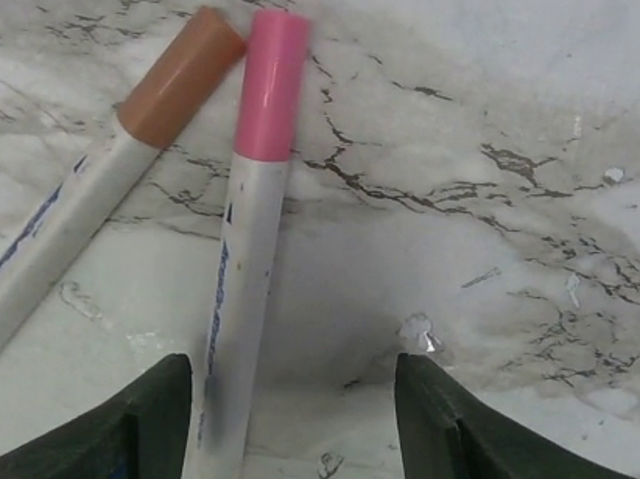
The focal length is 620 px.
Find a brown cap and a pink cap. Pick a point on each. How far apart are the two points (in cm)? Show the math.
Brown cap: pixel (192, 66), depth: about 12.8 cm
Pink cap: pixel (279, 34), depth: about 12.4 cm
Gap in the image plane: about 1.9 cm
Depth gap = 12.8 - 12.4 = 0.4 cm
Distance = sqrt(gap in the image plane^2 + depth gap^2) = sqrt(1.9^2 + 0.4^2) = 1.9 cm
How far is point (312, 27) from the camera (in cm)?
13.3
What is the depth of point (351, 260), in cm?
15.0
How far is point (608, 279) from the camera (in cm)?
15.3
